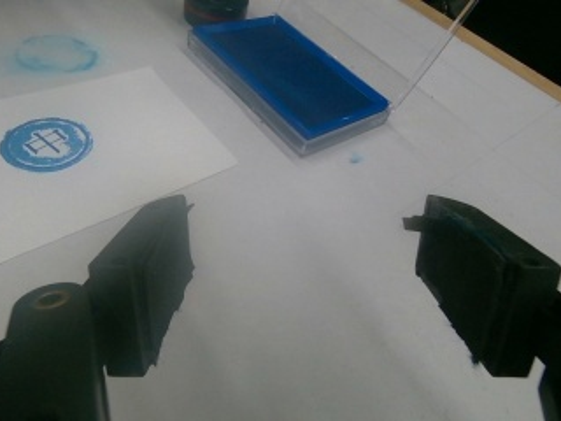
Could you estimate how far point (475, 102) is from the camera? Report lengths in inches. 13.3 inches
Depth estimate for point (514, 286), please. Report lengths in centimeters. 6.9 centimeters
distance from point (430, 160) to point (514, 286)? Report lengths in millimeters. 215 millimeters
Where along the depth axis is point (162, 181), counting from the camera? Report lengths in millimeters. 201 millimeters
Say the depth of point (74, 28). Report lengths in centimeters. 27.0 centimeters
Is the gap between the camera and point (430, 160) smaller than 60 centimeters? yep
